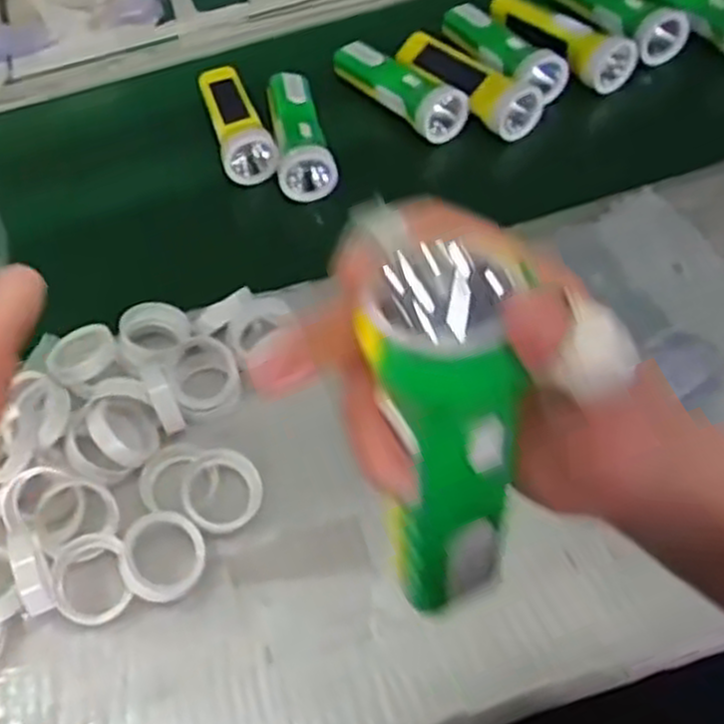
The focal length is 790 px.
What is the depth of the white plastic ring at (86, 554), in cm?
50.2
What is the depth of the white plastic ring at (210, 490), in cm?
53.1
